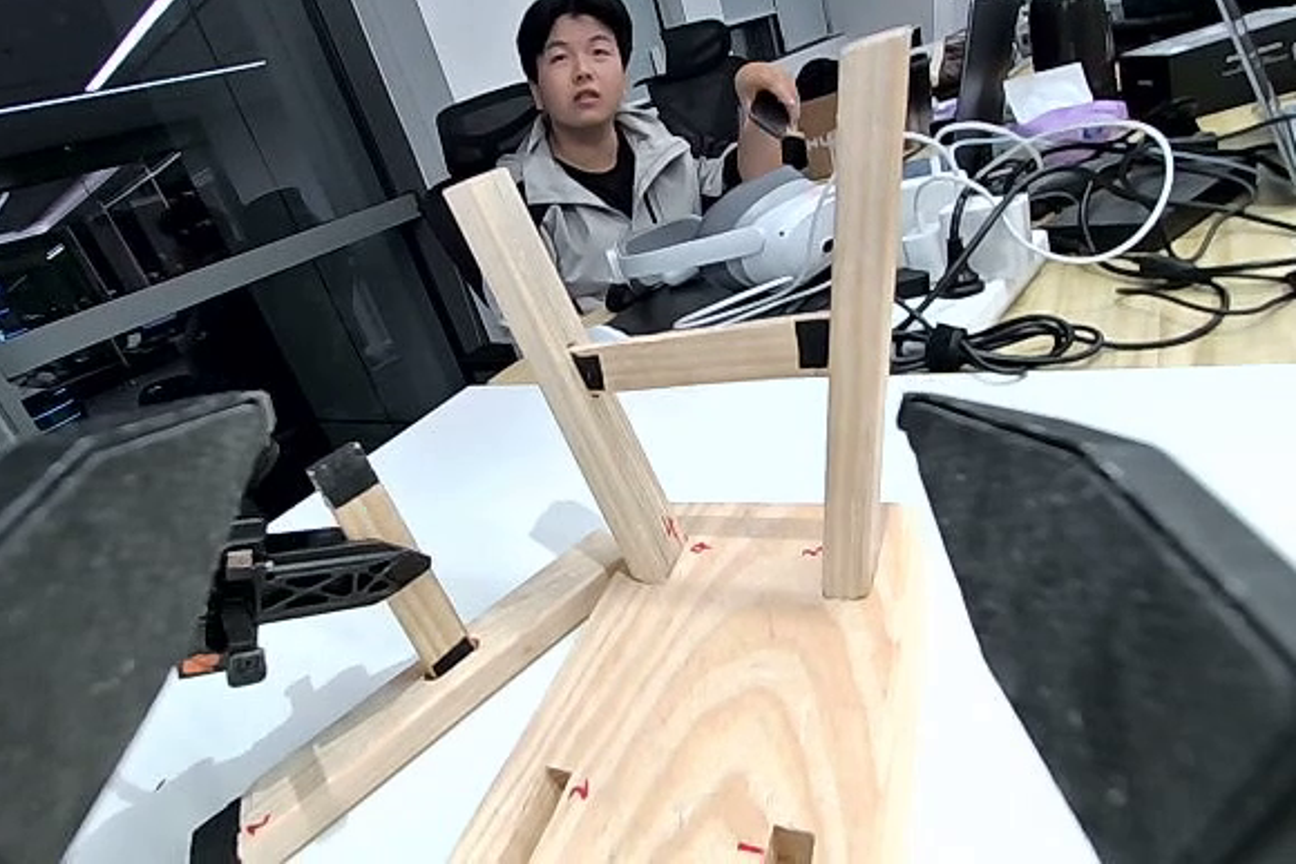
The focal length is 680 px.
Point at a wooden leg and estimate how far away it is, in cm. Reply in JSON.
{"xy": [877, 61], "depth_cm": 22.0}
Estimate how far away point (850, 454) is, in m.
0.266
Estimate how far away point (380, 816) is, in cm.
29.2
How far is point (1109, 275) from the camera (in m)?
0.557
